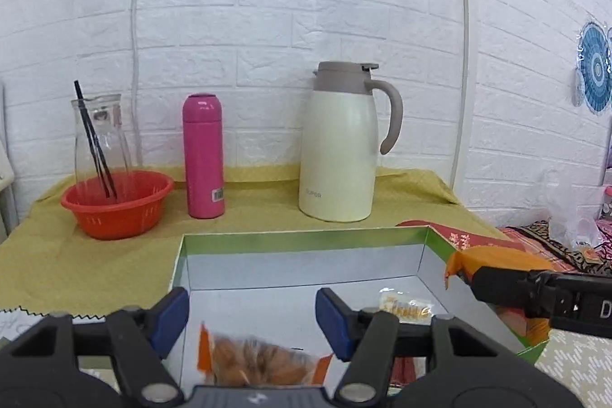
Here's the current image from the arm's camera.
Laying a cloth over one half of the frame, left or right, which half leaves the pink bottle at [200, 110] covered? Left.
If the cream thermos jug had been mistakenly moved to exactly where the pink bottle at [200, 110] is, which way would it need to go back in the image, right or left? Right.
